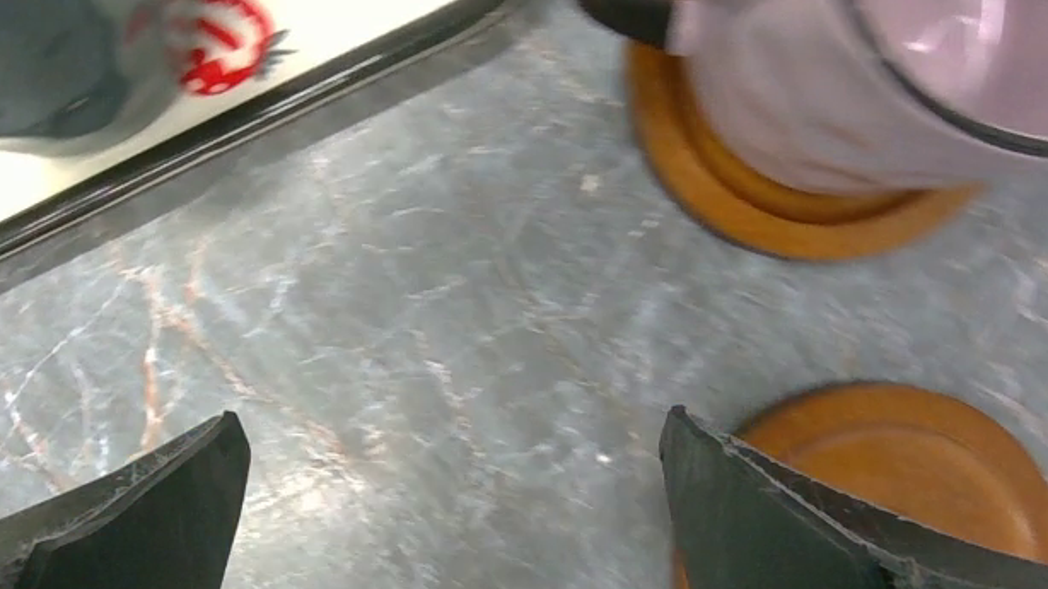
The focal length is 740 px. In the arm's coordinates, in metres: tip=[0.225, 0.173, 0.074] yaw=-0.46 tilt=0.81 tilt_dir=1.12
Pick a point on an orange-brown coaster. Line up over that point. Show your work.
Orange-brown coaster: at (893, 443)
Where the gripper would land: (456, 387)
Gap right in the image ≈ 0.123 m
Gap up in the image ≈ -0.015 m
Image right, in the arm's axes = (cos(yaw), sin(yaw)) = (cos(-0.46), sin(-0.46)) = (0.896, -0.444)
Image up, in the arm's axes = (-sin(yaw), cos(yaw)) = (0.444, 0.896)
Move = gap right × image right + gap up × image up = 0.123 × (0.896, -0.444) + (-0.015) × (0.444, 0.896) = (0.104, -0.068) m
Goal = tip + move = (0.225, 0.173) + (0.104, -0.068) = (0.329, 0.105) m
Length of the move = √(0.104² + (-0.068)²) = 0.124 m
Lined up to begin with (within 0.02 m)? 0.124 ≥ 0.02, so no
